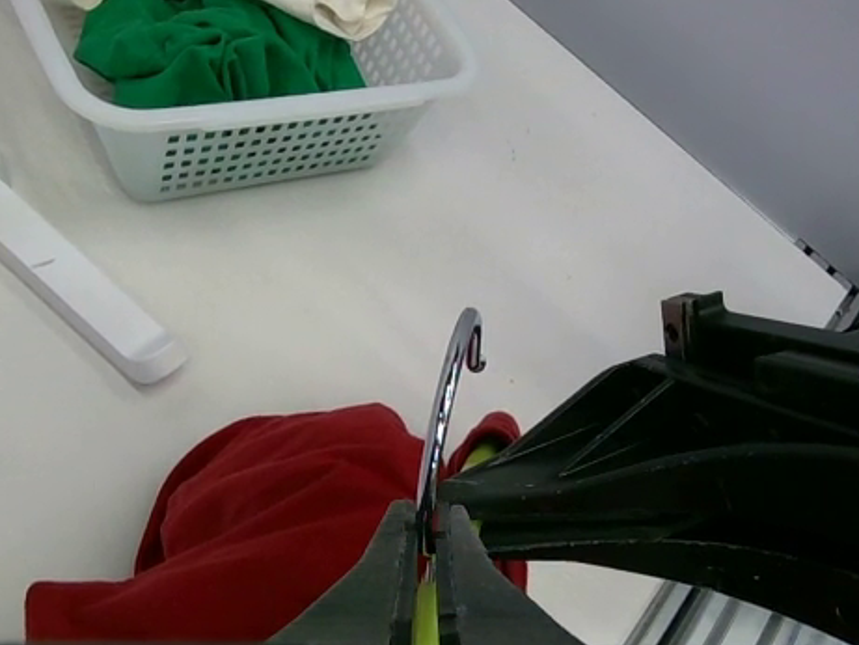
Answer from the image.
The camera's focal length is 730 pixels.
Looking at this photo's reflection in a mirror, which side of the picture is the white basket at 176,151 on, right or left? Right
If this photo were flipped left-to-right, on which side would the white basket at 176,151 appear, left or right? Right
